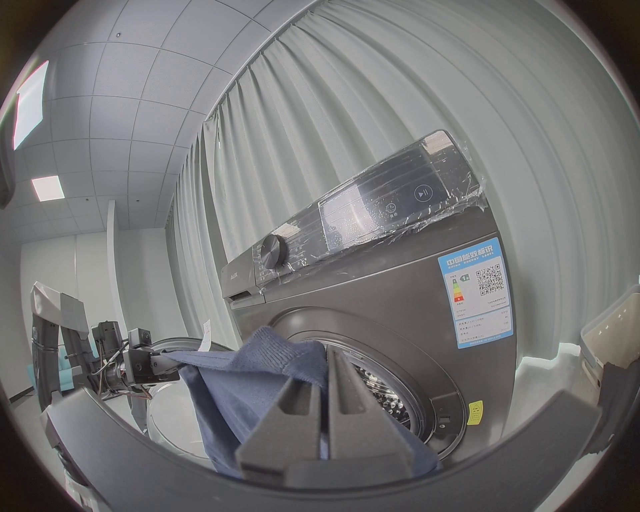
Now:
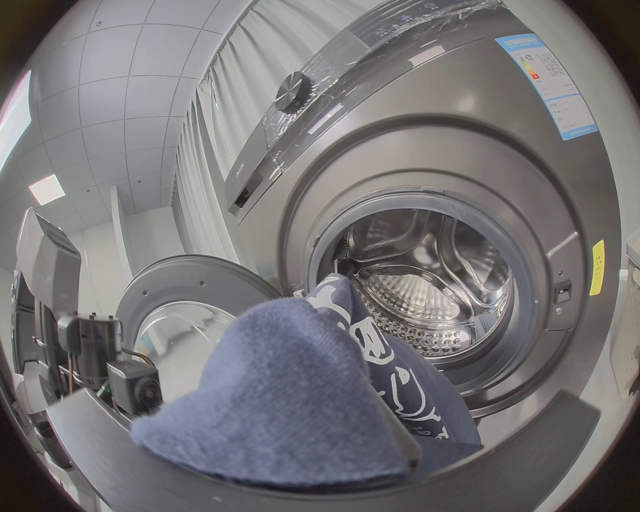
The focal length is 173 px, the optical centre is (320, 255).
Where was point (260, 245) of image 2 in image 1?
[248, 334]
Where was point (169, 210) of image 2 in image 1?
[162, 232]
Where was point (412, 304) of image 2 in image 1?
hidden
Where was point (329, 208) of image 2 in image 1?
[297, 336]
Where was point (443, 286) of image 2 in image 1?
hidden
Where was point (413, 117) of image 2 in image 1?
[349, 312]
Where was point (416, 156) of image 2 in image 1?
[349, 331]
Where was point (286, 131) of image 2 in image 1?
[268, 280]
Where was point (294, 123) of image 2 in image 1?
[274, 278]
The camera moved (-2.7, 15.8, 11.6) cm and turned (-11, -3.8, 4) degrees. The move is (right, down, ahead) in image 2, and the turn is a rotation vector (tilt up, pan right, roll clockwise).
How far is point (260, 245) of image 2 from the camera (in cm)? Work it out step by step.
Match in image 1: (248, 334)
Lens distortion: too large to triangulate
Depth by eye ≈ 34.6 cm
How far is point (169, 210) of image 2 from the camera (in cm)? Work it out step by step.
Match in image 1: (162, 232)
Lens distortion: too large to triangulate
Depth by eye ≈ 310.7 cm
